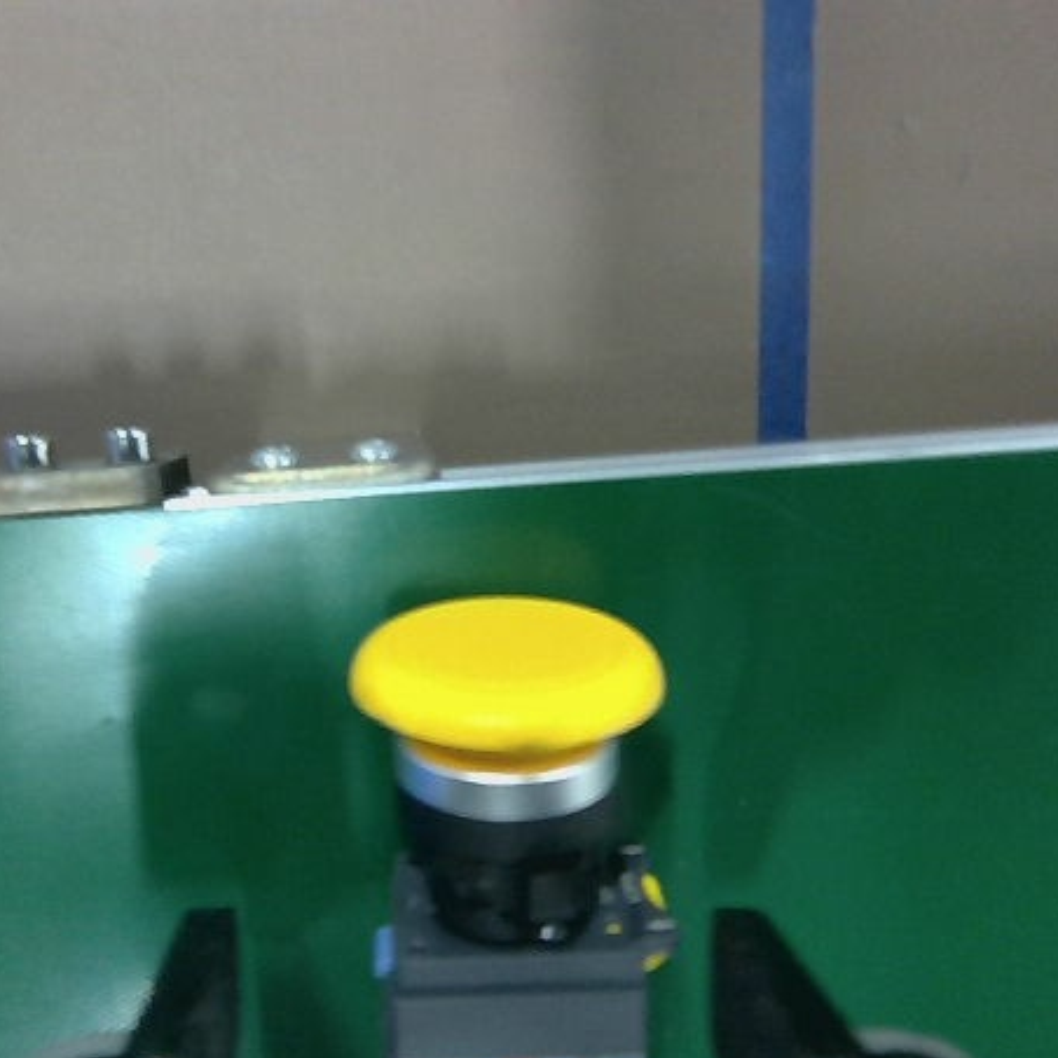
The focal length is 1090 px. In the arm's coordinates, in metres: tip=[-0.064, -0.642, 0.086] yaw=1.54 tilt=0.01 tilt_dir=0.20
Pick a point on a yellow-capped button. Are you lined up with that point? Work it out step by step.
Yellow-capped button: at (516, 679)
Where the gripper would land: (488, 955)
Gap right in the picture ≈ 0.004 m
Gap up in the picture ≈ 0.045 m
Picture right, in the arm's axes = (cos(yaw), sin(yaw)) = (cos(1.54), sin(1.54)) = (0.031, 1.000)
Picture up, in the arm's axes = (-sin(yaw), cos(yaw)) = (-1.000, 0.031)
Move = gap right × picture right + gap up × picture up = 0.004 × (0.031, 1.000) + 0.045 × (-1.000, 0.031) = (-0.045, 0.005) m
New position = tip + move = (-0.064, -0.642) + (-0.045, 0.005) = (-0.109, -0.637) m
Length of the move = √((-0.045)² + 0.005²) = 0.045 m
Lined up (within 0.02 m)? 0.045 ≥ 0.02, so no
